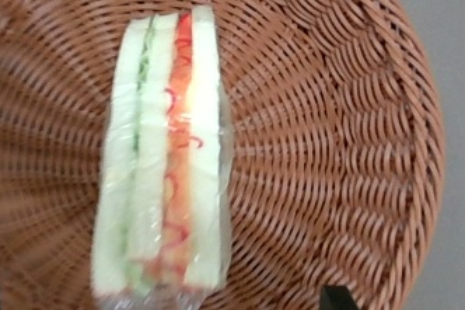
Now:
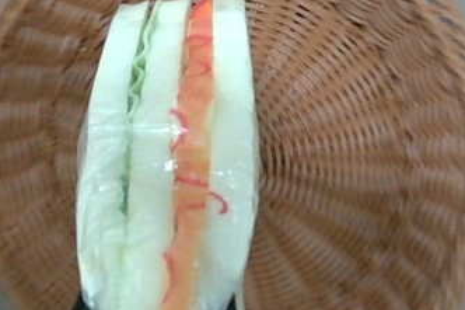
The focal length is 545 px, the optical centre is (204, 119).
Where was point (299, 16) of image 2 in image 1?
[246, 14]
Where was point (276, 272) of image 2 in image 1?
hidden
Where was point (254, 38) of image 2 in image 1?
hidden
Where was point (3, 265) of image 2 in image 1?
out of view
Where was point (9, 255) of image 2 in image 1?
out of view
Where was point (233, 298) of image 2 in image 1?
on the gripper
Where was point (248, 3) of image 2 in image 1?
out of view
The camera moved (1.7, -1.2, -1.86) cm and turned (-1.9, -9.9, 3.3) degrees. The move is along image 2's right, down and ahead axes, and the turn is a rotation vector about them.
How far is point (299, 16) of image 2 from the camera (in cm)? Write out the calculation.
In image 1: (246, 14)
Lens distortion: small
Corrected for the turn = (246, 14) rotated by (1.9, 9.9, -3.3) degrees = (337, -13)
Disparity in x = 337 - 299 = 38 px
Pixels from centre = 337 - 204 = 133 px
Depth = (focal length * move right - pixels from centre * move ahead) / disparity = (545 * 1.7 - 133 * (-1.86)) / 38 = (926.5 - (-247.38)) / 38 = 1173.88 / 38 = 30.9 cm
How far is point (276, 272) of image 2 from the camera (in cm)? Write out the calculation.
In image 1: hidden, so can't triangulate
Depth by eye ~ 33.5 cm
